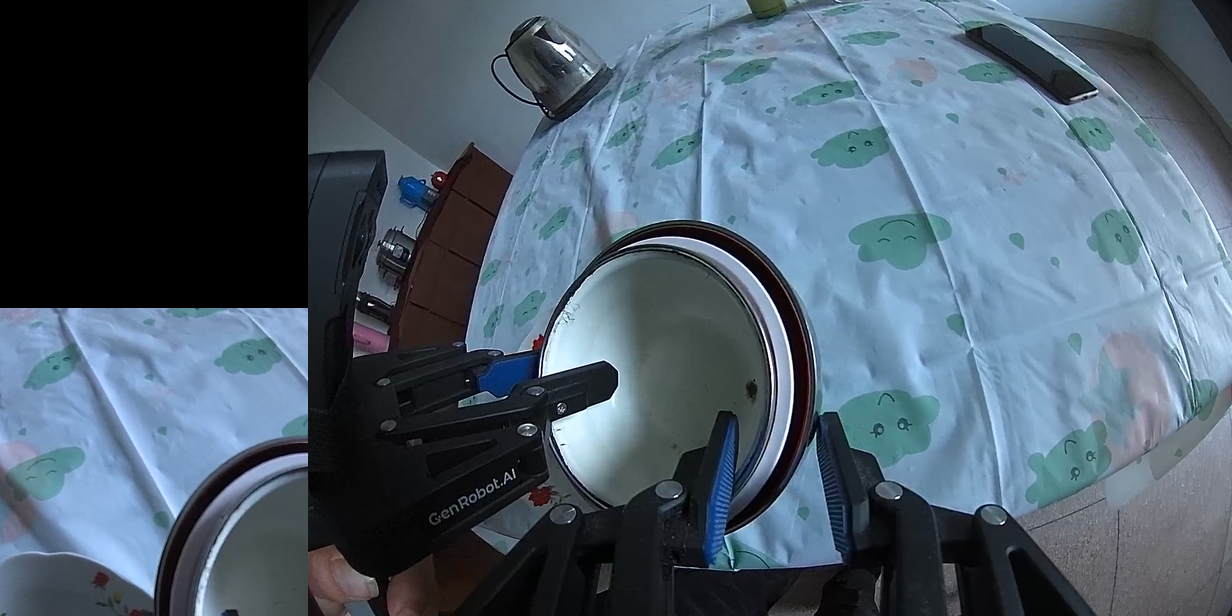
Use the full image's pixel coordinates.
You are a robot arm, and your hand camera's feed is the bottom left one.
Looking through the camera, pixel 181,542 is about 9.8 centimeters away.
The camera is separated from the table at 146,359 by 28.7 centimeters.
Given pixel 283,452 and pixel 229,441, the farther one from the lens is pixel 229,441.
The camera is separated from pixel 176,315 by 31.4 centimeters.
